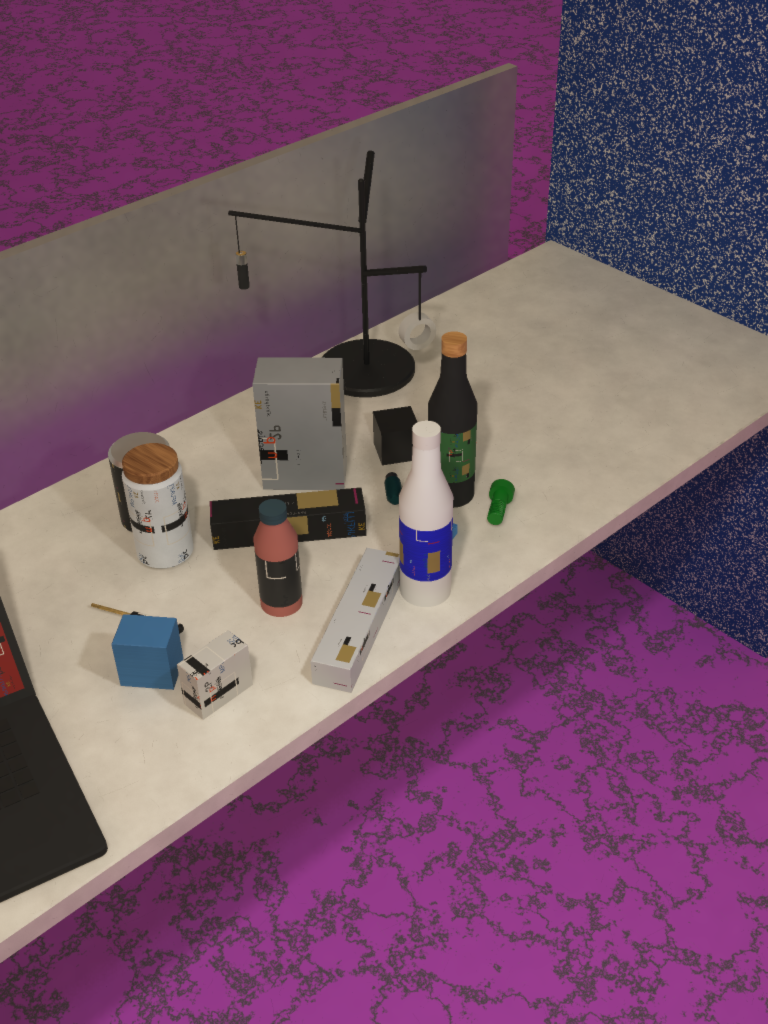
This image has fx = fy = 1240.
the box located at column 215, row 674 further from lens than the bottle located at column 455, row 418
No
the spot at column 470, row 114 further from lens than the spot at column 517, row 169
No
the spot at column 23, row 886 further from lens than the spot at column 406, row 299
No
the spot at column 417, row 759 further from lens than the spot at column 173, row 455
Yes
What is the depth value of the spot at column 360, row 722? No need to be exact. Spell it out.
Two hundred nine centimetres
